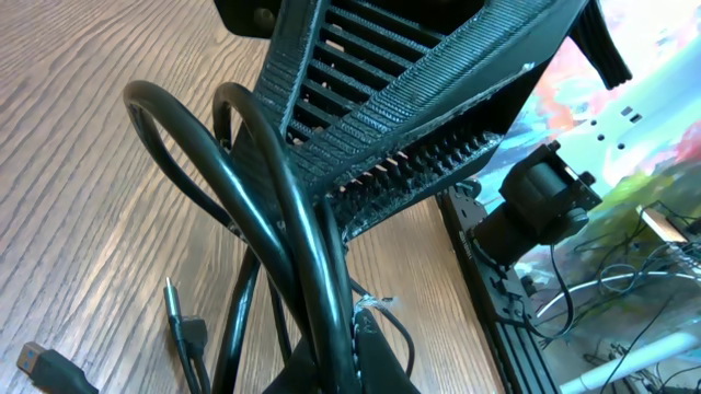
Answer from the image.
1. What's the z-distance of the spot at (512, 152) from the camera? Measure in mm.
1104mm.
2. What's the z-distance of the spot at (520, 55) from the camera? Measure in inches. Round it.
3in.
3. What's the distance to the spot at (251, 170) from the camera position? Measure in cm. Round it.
7cm.
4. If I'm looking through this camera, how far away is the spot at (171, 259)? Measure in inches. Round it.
11in.
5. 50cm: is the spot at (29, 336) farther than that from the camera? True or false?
False.
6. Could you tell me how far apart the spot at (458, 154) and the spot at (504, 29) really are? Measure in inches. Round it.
2in.
